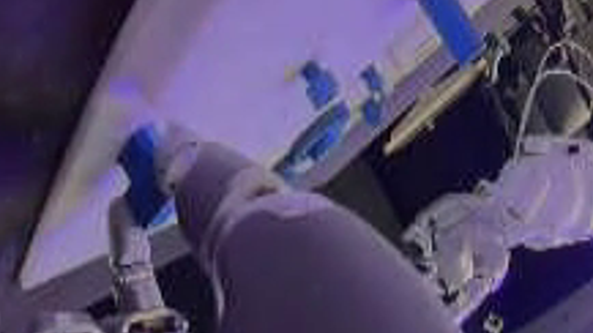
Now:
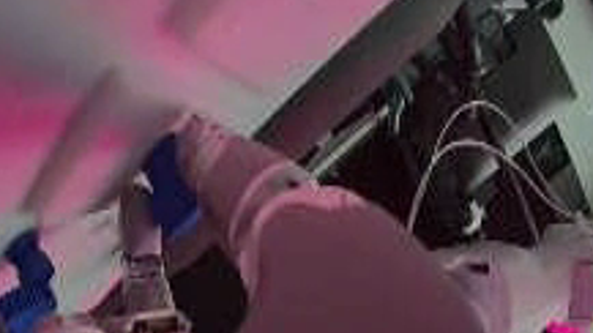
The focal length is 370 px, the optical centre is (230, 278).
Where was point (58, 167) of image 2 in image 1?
[409, 29]
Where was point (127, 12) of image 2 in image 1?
out of view
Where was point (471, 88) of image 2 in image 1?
[561, 37]
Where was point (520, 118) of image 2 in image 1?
out of view
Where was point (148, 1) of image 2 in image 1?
out of view
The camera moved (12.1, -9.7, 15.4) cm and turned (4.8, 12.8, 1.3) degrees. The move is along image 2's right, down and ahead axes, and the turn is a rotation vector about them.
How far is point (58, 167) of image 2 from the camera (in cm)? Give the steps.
In image 1: (409, 29)
Lens distortion: too large to triangulate
Depth: about 10.1 cm
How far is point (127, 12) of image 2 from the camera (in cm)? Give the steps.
In image 1: out of view, so can't triangulate
Depth: about 7.3 cm
